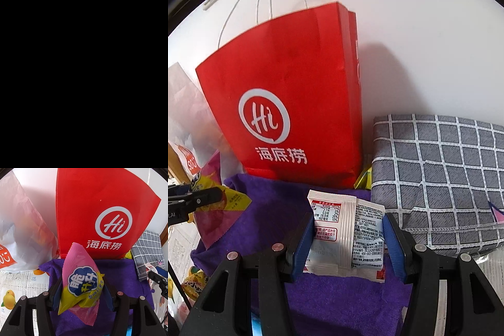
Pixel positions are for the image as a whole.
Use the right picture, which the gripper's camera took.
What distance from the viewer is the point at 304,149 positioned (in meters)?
0.205

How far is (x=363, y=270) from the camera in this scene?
9.3cm

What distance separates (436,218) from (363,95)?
0.227m

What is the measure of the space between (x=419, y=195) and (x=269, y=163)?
0.752ft

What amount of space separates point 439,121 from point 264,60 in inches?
10.72

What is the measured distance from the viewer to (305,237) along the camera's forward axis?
0.272 ft

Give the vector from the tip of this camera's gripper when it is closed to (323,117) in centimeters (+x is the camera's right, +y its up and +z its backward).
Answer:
(-2.6, 9.8, -4.0)

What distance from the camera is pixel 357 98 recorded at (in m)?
0.199

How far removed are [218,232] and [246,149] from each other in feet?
0.463

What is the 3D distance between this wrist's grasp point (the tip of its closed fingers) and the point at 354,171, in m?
0.109

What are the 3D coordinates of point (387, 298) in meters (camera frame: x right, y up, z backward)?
(0.054, -0.145, -0.126)

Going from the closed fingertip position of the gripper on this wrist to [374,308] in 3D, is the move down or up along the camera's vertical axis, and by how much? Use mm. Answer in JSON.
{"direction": "down", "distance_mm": 125}

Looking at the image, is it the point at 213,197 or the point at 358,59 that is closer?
the point at 213,197

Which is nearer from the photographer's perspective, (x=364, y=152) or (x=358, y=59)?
(x=358, y=59)

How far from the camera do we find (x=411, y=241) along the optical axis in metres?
0.072

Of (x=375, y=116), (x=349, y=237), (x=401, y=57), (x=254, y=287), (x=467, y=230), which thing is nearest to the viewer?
(x=349, y=237)

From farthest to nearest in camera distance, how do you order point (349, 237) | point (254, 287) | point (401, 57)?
point (401, 57)
point (254, 287)
point (349, 237)

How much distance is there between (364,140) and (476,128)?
0.216m

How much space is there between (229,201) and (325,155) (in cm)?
14.4

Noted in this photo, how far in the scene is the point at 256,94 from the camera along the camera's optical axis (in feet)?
0.509

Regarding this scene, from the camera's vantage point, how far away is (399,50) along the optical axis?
188 millimetres

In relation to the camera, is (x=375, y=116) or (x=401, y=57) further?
(x=375, y=116)

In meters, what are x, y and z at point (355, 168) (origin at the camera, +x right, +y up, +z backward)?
(0.028, -0.001, -0.227)

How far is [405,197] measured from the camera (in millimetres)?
180

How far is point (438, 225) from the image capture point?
0.151 meters

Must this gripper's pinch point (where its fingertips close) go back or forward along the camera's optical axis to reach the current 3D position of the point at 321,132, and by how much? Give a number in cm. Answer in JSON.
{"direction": "forward", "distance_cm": 5.5}

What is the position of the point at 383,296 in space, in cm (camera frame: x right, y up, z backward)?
(5.2, -15.1, -13.7)
